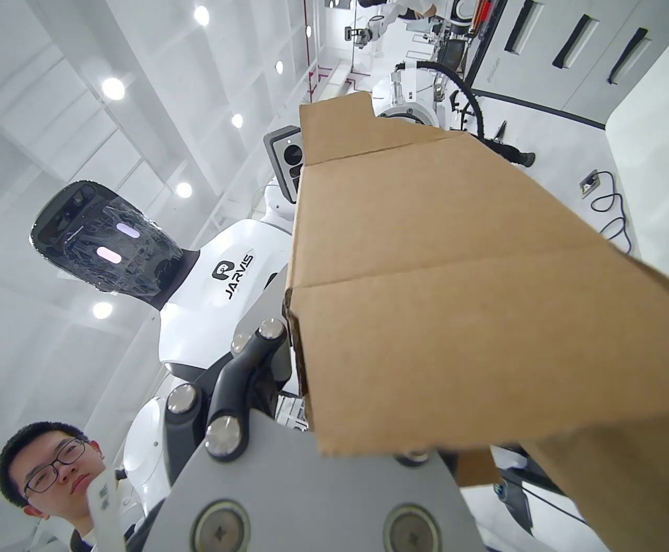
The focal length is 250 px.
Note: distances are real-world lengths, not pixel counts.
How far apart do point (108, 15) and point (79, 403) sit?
5.541 m

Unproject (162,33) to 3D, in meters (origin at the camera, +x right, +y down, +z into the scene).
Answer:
(-2.411, -3.484, 3.373)

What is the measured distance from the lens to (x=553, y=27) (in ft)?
1.724

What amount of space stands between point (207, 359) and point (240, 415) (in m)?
0.322

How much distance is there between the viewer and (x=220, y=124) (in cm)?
444.3

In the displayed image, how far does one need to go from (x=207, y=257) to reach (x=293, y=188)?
0.221 m

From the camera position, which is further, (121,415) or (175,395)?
(121,415)

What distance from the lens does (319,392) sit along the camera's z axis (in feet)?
0.197

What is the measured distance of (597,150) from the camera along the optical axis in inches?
49.71

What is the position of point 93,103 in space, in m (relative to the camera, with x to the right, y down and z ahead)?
(-3.102, -2.232, 3.080)

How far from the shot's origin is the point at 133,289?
1.393 feet

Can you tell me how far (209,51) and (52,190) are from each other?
3.241 meters

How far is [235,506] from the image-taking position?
0.157 feet

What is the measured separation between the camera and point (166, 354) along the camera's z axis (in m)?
0.375

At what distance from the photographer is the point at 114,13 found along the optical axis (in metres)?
2.780

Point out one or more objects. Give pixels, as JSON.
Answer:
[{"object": "long creased side panel", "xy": [445, 313]}]

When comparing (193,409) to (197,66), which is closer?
(193,409)

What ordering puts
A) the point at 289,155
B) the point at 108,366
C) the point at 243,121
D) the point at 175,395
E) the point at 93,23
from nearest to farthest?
1. the point at 175,395
2. the point at 289,155
3. the point at 93,23
4. the point at 108,366
5. the point at 243,121
